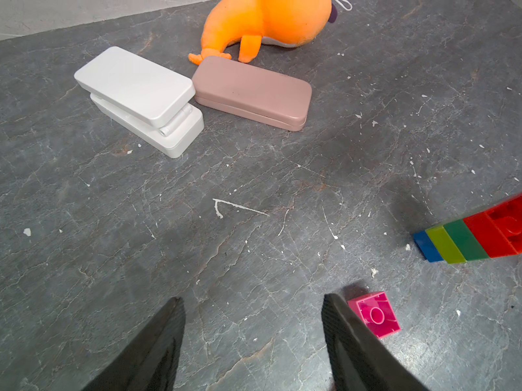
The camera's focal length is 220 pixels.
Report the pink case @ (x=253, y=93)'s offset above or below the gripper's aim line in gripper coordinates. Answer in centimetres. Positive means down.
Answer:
-6.1
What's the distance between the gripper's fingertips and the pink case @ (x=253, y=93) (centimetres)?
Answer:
25.6
